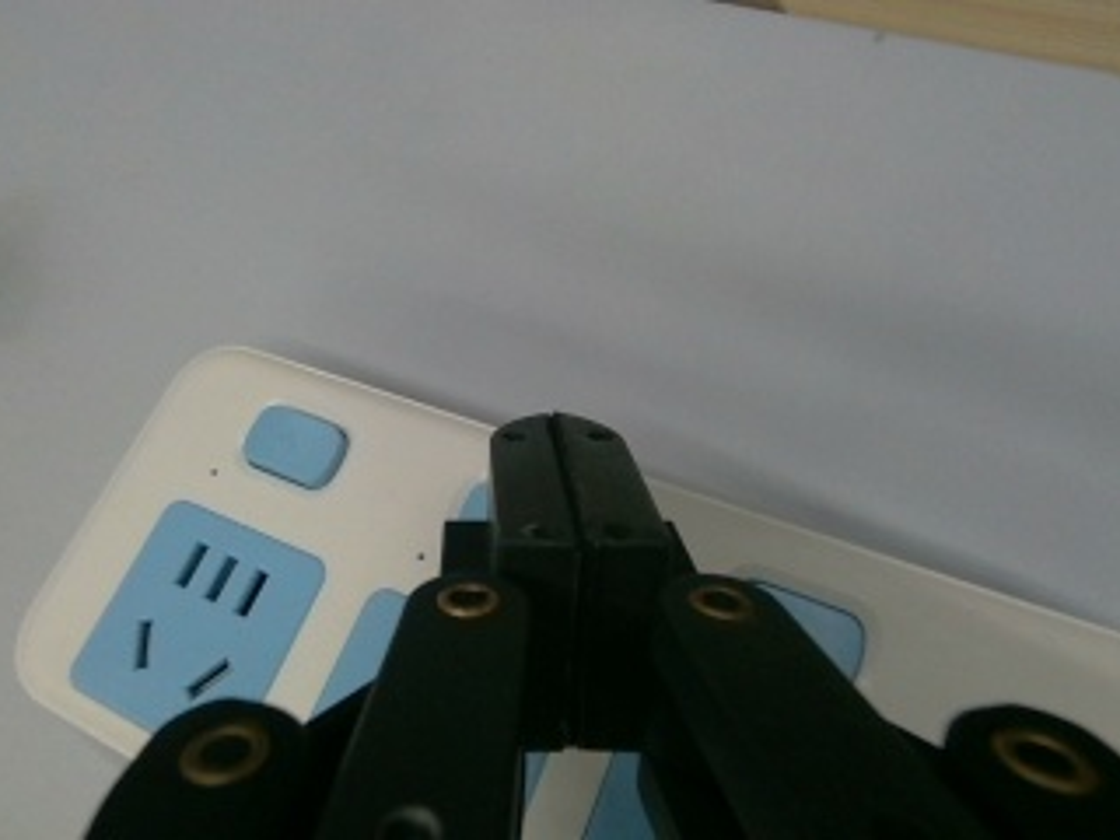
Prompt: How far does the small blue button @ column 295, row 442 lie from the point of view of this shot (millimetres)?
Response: I'd say 133 mm.

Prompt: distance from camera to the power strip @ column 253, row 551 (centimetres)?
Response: It's roughly 12.6 cm from the lens.

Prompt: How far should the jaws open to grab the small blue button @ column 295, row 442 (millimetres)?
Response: Approximately 12 mm.

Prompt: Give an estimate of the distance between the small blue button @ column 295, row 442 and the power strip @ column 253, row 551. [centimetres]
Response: I'd say 2.0 cm.

